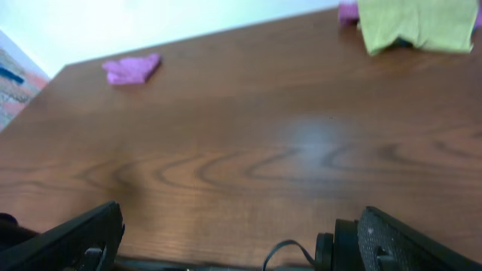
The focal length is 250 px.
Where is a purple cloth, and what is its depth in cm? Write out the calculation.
Pixel: (129, 71)
Endpoints: (107, 74), (156, 67)
Apparent size = √((156 - 107)² + (74 - 67)²) = 49 px
True size ≈ 16.3 cm
Distance from the camera = focal length · true size / apparent size = 250 · 16.3 / 49 = 83.2 cm
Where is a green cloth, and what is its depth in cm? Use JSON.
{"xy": [432, 22], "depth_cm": 51.3}
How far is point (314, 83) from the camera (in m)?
0.550
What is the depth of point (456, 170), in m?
0.349
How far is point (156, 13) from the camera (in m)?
0.851
